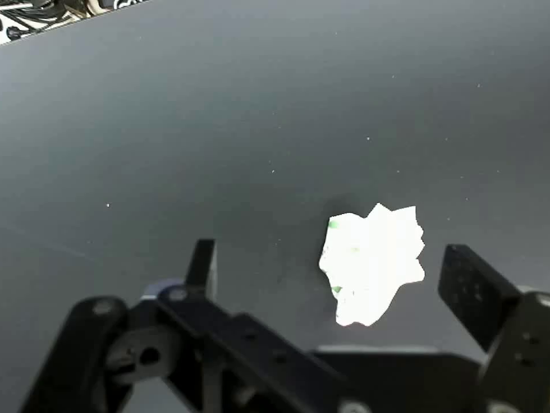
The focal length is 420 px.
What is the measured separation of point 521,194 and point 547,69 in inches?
6.24

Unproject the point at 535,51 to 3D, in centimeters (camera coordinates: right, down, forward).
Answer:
(30.8, -18.4, 51.8)

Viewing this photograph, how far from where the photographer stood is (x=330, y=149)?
0.513 meters

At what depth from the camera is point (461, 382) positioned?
3.50 inches

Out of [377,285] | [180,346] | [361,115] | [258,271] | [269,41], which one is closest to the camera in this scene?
[180,346]

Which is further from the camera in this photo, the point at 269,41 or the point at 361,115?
the point at 361,115

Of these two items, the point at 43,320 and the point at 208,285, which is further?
the point at 43,320

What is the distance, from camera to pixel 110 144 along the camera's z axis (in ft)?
1.523

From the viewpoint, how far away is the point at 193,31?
0.443 metres

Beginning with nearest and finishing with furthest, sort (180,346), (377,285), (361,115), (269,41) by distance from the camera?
1. (180,346)
2. (269,41)
3. (361,115)
4. (377,285)

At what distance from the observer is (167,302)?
11.1 cm

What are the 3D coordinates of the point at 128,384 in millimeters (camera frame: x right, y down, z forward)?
(-39, 48, 111)

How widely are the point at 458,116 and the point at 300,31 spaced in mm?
222

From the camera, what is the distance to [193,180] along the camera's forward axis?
1.623 ft

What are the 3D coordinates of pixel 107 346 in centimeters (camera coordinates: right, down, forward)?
(-3.8, 3.2, 9.4)

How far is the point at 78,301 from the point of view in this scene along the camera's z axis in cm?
51.7

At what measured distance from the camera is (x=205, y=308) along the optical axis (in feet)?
0.362

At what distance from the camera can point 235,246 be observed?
1.748 ft

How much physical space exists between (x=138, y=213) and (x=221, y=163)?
11.7 centimetres

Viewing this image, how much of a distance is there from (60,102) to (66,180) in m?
0.087

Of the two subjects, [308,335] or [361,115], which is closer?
[361,115]

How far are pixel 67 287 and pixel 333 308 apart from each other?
0.350m

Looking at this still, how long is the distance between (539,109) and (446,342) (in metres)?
0.349
